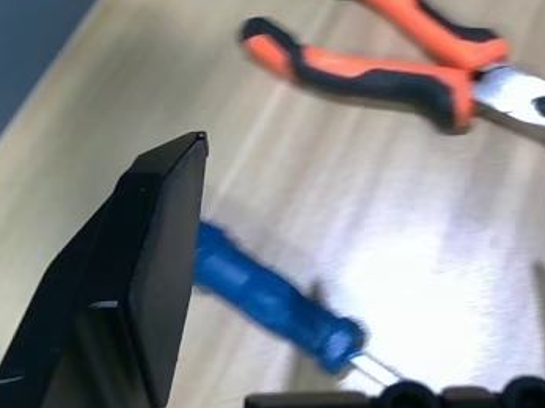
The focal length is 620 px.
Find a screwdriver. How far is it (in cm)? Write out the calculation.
Location: (226, 272)
Opposite edges: (277, 335), (305, 295)
Span in the image = sqrt((305 - 277)^2 + (335 - 295)^2) = 49 px
True span: about 1.5 cm
Depth = focal length * true span / span in the image = 620 * 1.5 / 49 = 19.0 cm
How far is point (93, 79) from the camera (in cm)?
25.8
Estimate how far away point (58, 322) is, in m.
0.07
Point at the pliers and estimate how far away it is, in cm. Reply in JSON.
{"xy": [475, 79], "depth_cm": 23.3}
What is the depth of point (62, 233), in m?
0.23
